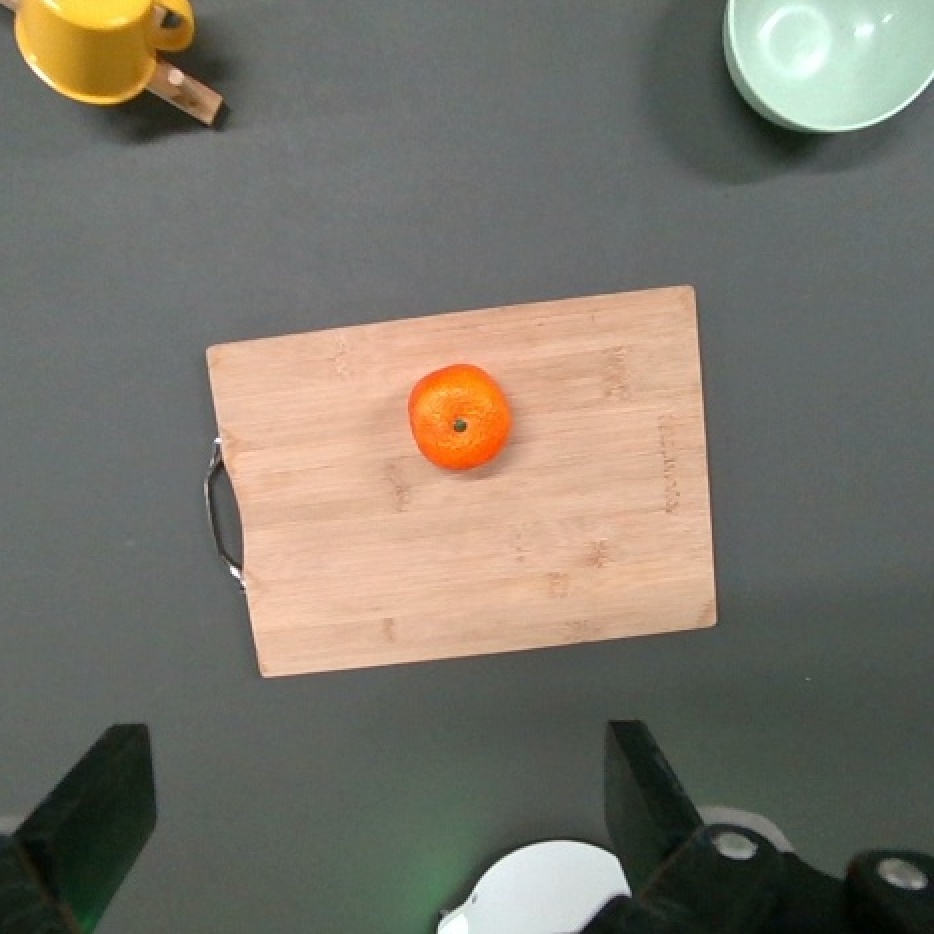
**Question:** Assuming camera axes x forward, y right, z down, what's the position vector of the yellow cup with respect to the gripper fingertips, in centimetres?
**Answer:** (24.8, -17.0, -29.7)

